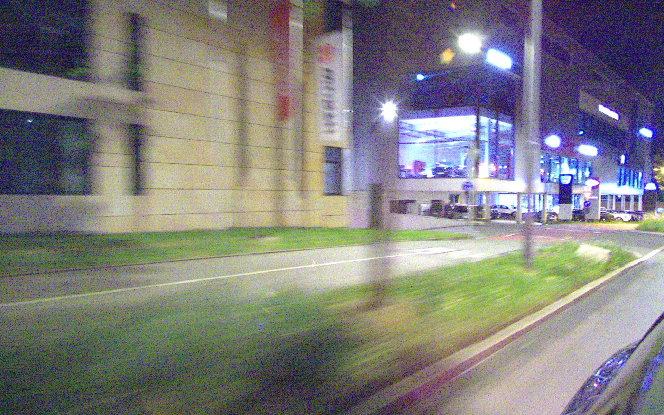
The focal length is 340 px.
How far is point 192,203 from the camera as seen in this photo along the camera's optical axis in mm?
12369

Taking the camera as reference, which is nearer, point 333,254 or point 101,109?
point 333,254

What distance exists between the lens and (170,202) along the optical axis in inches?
469

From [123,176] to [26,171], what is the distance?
236cm

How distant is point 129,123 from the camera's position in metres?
11.2

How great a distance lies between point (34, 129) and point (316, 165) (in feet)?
32.8

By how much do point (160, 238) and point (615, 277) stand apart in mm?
9857

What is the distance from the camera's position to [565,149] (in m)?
36.7

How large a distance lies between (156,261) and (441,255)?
269 inches

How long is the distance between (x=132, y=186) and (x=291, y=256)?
7.02 metres

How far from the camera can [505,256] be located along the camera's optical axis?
8424mm

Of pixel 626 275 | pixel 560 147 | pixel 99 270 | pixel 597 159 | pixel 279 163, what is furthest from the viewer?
pixel 597 159

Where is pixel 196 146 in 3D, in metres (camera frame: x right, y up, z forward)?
(-4.72, 1.98, 12.43)

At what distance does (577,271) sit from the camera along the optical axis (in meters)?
6.84

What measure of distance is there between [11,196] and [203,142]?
5577 mm

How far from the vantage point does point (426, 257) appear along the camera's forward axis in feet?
27.8

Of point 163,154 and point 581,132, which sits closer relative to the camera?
point 163,154

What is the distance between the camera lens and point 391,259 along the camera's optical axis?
8247 mm

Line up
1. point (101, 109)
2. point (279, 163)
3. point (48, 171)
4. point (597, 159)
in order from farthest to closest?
point (597, 159) > point (279, 163) > point (101, 109) > point (48, 171)

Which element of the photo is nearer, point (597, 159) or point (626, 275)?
point (626, 275)

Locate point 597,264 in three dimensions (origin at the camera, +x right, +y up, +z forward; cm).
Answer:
(599, -129, 761)

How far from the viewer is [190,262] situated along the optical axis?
7.06m

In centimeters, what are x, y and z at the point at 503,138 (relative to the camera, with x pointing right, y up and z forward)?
(1470, 526, 2866)
